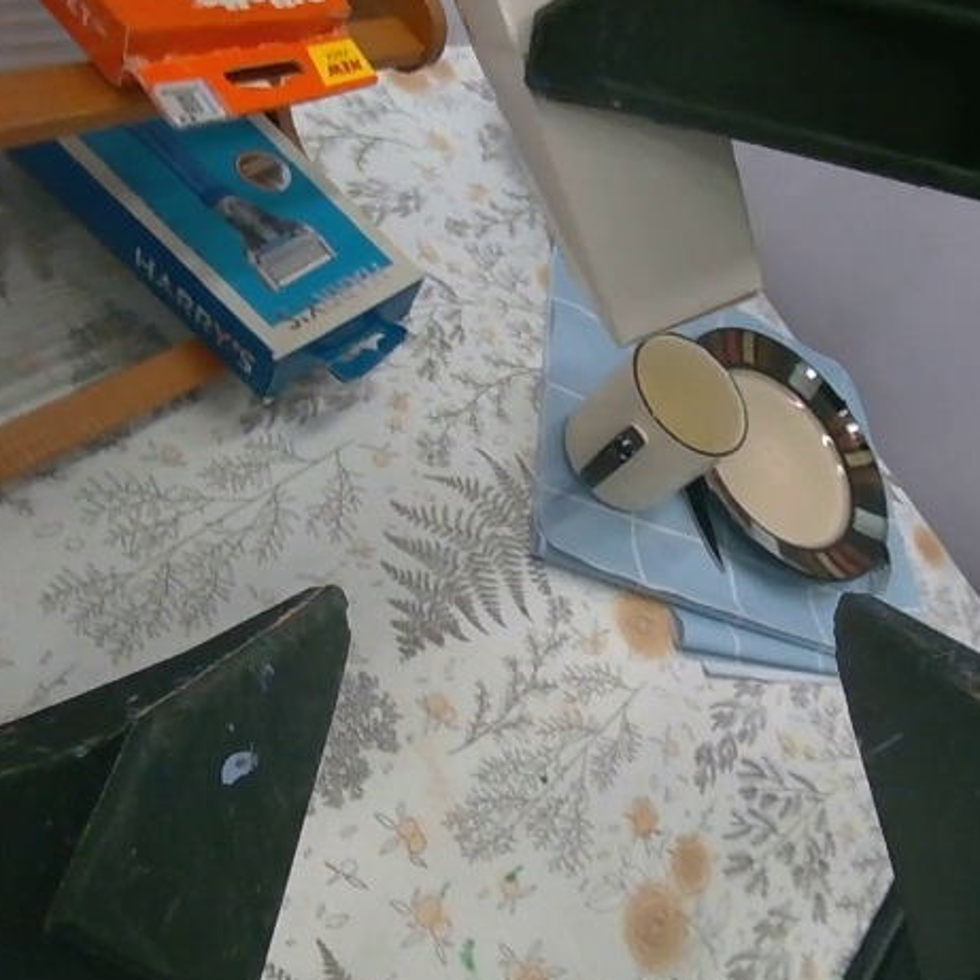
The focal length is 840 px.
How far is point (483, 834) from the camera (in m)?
0.402
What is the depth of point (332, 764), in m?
0.376
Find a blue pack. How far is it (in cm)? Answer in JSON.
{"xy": [220, 215], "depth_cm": 40.1}
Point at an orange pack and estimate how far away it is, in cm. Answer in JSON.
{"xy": [215, 56], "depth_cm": 28.8}
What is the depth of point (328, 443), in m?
0.450
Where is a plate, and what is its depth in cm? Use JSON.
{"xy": [800, 485], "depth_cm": 66.4}
